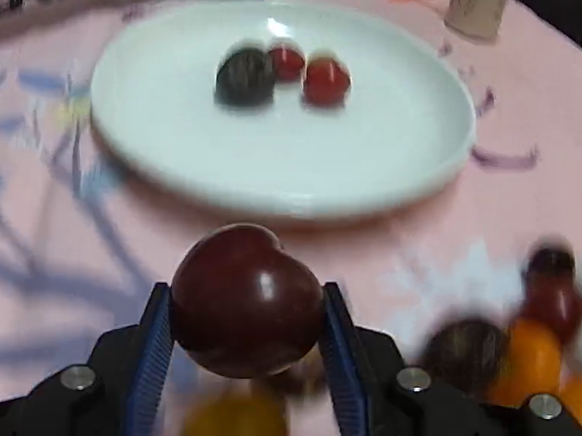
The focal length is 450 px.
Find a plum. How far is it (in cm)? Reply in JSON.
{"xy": [244, 300], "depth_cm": 10.2}
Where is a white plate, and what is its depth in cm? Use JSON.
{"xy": [390, 168], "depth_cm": 26.8}
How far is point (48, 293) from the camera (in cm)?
19.9
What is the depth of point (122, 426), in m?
0.066
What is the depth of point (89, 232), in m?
0.227
